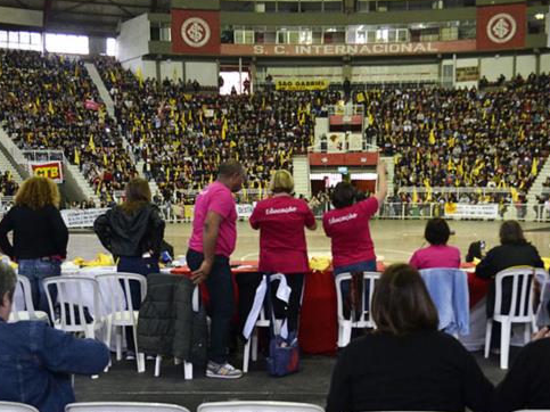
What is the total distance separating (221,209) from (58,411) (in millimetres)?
2377

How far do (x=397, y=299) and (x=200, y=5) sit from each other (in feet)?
124

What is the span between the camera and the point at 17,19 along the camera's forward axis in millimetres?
37372

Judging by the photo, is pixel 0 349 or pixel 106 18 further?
pixel 106 18

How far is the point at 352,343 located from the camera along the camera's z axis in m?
2.50

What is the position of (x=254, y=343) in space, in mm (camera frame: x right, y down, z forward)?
(-179, 1225, 5662)

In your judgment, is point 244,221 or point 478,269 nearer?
point 478,269

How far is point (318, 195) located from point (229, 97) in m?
11.5

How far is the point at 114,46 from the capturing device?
41.9 metres

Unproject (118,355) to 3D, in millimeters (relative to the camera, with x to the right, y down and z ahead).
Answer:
(-1413, 1362, 5845)

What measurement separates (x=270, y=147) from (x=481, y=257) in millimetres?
25034

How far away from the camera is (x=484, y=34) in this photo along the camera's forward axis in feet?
120

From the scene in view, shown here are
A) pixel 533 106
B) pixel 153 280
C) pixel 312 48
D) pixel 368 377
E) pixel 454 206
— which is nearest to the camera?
pixel 368 377

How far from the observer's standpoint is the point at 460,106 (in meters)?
33.7

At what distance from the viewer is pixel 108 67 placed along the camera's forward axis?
38564 mm

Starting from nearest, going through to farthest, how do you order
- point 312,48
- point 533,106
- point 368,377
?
point 368,377, point 533,106, point 312,48

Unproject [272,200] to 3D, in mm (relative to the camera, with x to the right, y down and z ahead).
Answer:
(-15, -42, 5201)

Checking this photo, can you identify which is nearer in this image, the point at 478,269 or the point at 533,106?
the point at 478,269

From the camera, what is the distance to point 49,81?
33858mm

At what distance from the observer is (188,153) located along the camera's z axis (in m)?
30.9

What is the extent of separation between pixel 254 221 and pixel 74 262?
8.63 ft

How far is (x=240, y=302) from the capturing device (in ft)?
18.3

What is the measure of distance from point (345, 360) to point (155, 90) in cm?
3581
